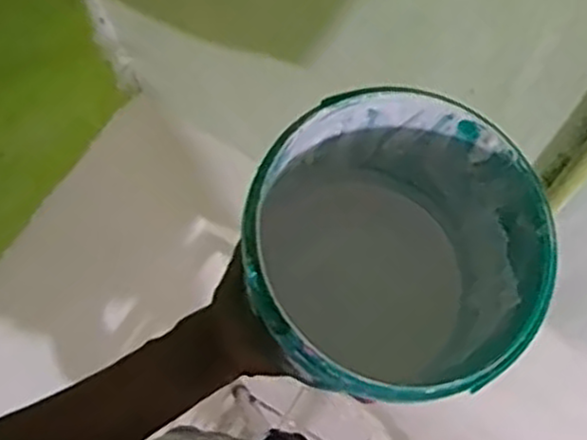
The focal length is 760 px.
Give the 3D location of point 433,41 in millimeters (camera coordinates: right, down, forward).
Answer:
(101, -129, 541)

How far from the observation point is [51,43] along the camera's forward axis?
813mm

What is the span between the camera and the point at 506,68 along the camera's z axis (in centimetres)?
51.1

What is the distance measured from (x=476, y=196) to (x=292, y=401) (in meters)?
2.506

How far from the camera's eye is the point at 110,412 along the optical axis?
51.4cm

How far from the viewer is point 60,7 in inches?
31.50

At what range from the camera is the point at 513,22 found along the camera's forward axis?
467 mm

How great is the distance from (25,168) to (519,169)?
0.635 m

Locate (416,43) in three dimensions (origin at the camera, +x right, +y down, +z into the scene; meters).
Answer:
(0.091, -0.130, 0.555)

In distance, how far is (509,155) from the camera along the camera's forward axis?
417mm

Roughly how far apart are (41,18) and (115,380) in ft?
1.403

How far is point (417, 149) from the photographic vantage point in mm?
475

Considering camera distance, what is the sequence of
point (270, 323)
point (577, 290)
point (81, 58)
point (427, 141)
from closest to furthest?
point (270, 323), point (427, 141), point (577, 290), point (81, 58)

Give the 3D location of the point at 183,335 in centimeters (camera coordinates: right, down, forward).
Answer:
(-7.8, 8.2, 53.9)

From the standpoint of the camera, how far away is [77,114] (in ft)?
2.991

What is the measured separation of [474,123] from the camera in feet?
1.392

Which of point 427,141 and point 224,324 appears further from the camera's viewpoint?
point 224,324

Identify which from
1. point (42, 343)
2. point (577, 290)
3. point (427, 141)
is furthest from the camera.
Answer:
point (42, 343)

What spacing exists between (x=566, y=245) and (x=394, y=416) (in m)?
2.007

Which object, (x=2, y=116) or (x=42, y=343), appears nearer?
(x=2, y=116)

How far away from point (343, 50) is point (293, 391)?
7.907 feet

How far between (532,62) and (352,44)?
15.5 cm

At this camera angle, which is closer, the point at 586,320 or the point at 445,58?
the point at 445,58
